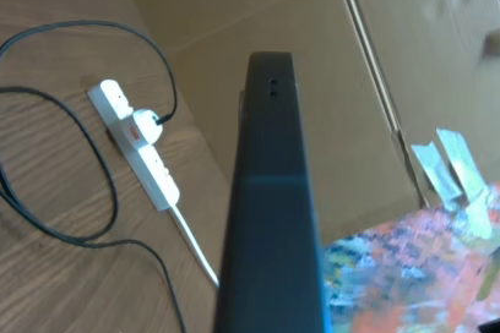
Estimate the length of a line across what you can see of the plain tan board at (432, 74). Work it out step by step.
Physical size: about 24.9 cm
Endpoints: (389, 89), (496, 52)
Size in the image = sqrt((496 - 389)^2 + (89 - 52)^2) = 113 px
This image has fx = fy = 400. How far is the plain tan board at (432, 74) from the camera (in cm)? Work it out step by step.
Depth = focal length * physical size / size in the image = 400 * 24.9 / 113 = 88.1 cm
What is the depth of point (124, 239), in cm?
50.3
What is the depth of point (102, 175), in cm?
51.4
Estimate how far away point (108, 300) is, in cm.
43.5
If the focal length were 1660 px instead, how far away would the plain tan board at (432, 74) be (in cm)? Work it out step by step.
Depth = focal length * physical size / size in the image = 1660 * 24.9 / 113 = 365.8 cm
